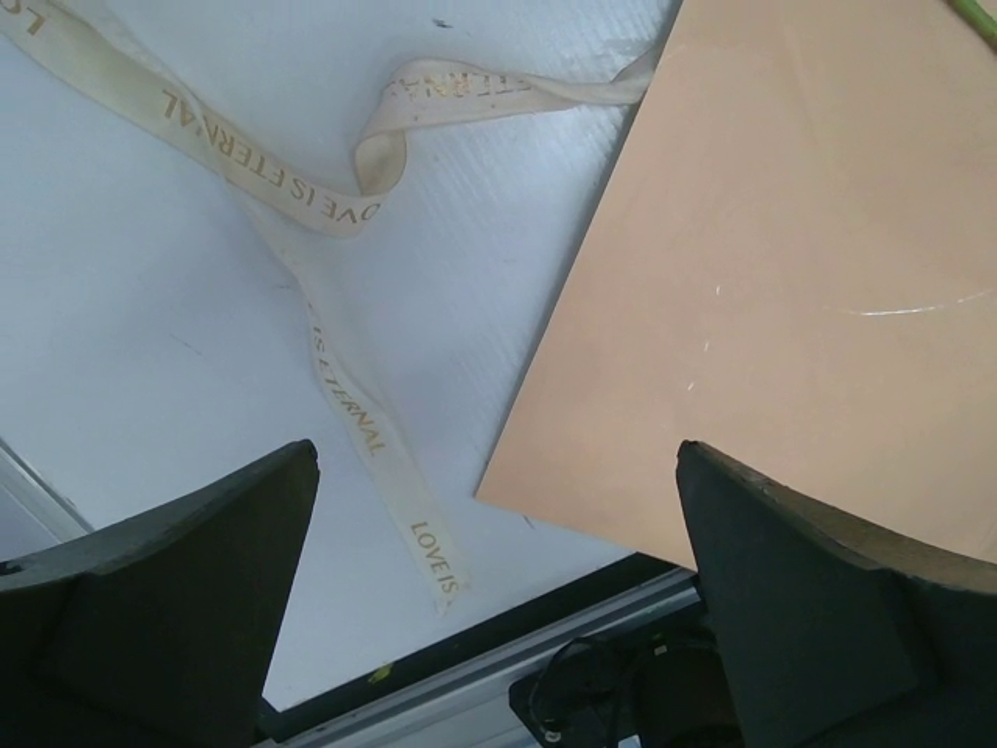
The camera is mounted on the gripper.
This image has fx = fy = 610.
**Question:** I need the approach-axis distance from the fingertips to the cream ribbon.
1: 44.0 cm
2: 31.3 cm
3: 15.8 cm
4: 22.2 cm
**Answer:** 3

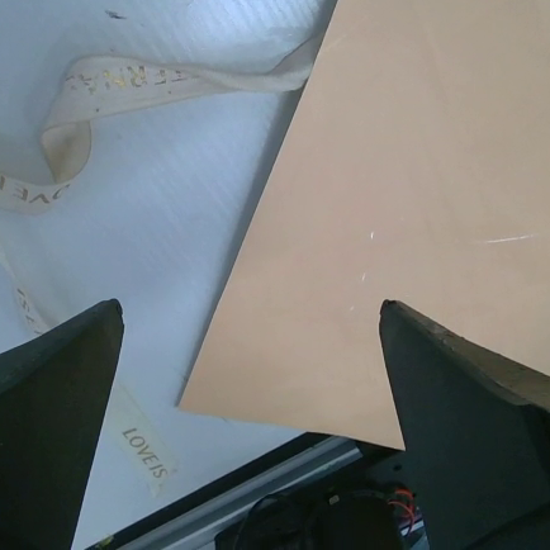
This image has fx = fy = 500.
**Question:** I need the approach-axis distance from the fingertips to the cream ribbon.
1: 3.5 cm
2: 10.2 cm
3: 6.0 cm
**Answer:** 2

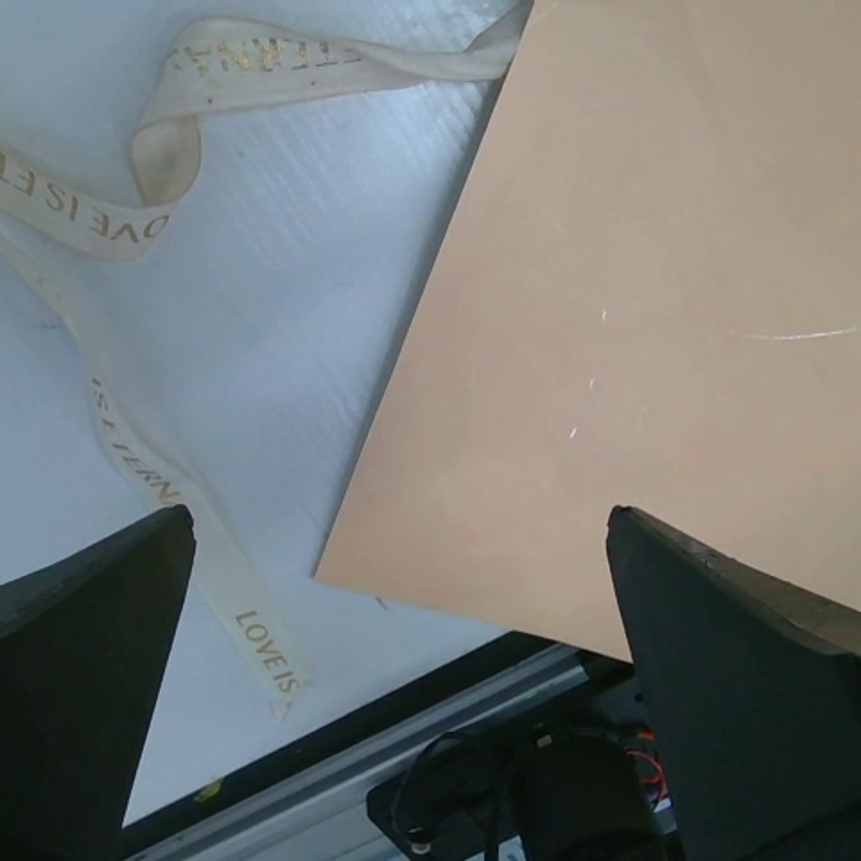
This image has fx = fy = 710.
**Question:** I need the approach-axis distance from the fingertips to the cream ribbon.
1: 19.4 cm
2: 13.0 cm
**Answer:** 2

